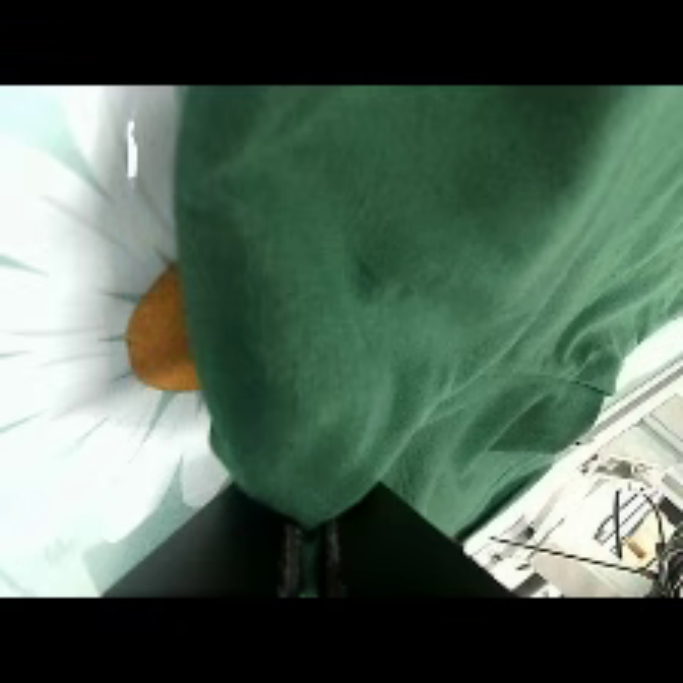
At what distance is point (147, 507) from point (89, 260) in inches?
2.83

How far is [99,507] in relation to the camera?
0.482 feet

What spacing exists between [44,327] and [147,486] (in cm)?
5.5

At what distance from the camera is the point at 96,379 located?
121mm

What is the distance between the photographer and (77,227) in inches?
3.88

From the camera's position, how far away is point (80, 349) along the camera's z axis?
0.374ft

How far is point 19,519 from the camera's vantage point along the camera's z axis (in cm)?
13.4

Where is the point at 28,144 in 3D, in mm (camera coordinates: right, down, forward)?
(-34, -25, 86)

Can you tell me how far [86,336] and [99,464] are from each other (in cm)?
3.4

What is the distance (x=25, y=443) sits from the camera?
0.397 feet

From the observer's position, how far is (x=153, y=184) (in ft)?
0.332

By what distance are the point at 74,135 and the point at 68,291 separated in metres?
0.025

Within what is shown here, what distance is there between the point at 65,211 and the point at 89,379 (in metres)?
0.033

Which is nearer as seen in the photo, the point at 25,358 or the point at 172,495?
the point at 25,358

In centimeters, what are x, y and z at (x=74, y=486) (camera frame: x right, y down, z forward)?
(-4.6, 2.5, 13.7)

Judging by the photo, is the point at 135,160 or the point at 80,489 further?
the point at 80,489

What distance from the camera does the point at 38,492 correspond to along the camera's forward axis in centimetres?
13.2

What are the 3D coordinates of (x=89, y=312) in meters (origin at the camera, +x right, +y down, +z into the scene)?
(-0.034, -0.006, 0.110)

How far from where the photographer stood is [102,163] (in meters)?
0.094
